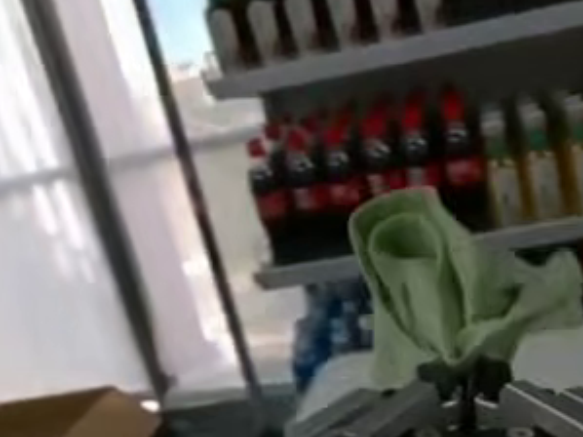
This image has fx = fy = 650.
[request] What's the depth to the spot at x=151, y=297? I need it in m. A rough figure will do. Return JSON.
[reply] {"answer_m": 2.1}
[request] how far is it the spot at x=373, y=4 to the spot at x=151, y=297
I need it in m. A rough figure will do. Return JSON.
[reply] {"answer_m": 1.3}
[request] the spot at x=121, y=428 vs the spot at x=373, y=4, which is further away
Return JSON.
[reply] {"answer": "spot at x=121, y=428"}
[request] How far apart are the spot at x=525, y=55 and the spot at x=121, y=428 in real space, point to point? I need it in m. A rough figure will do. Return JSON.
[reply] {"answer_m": 1.5}
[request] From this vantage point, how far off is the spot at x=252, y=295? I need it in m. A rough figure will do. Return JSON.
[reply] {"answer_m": 1.8}
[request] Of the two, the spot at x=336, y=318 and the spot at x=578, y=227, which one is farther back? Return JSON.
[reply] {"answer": "spot at x=336, y=318"}
